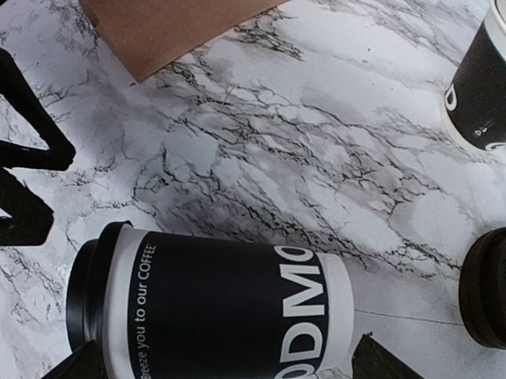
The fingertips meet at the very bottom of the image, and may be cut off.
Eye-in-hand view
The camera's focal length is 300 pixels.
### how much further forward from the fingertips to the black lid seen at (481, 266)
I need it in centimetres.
5.6 centimetres.

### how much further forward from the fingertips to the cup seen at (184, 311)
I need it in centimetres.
1.8 centimetres.

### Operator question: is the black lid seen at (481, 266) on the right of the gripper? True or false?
True.

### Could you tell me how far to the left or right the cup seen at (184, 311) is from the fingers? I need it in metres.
0.016 metres to the left.

